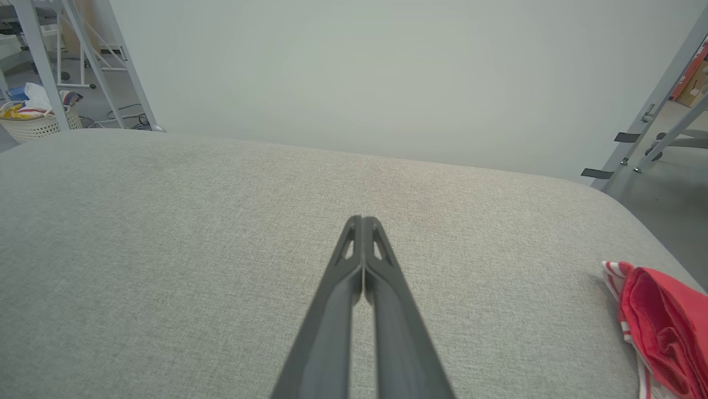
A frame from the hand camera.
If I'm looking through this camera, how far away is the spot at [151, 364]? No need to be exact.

Roughly 19 cm.

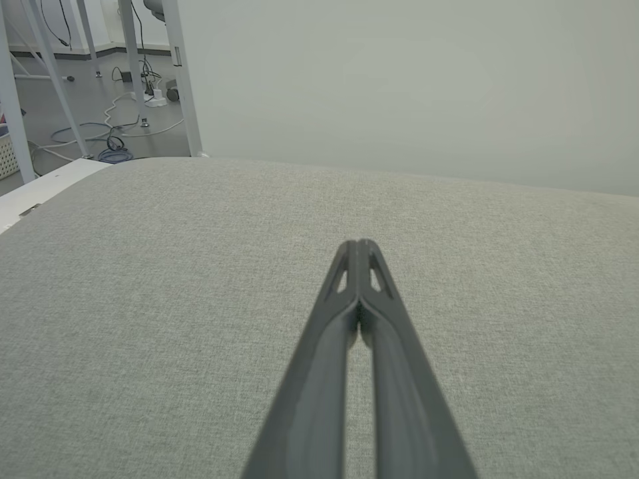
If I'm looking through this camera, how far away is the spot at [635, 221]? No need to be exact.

Roughly 37 cm.

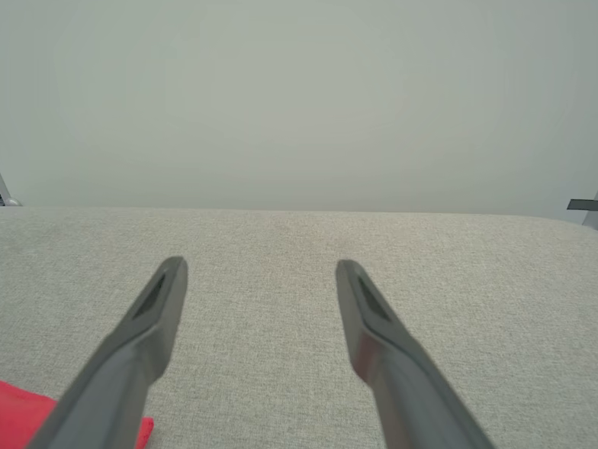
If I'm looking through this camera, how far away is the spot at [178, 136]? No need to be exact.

Roughly 68 cm.

